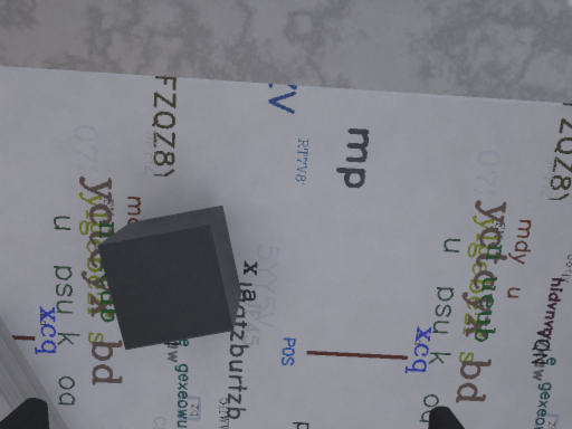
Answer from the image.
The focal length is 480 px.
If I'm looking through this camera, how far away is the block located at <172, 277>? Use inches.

Somewhere near 8.6 in.

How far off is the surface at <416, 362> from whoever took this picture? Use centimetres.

I'd estimate 28.4 cm.

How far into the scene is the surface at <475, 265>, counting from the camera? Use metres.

It's roughly 0.272 m from the lens.

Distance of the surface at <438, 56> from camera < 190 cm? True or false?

true

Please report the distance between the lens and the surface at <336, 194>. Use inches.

It's about 10.4 in away.

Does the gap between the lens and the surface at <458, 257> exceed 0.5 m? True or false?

false

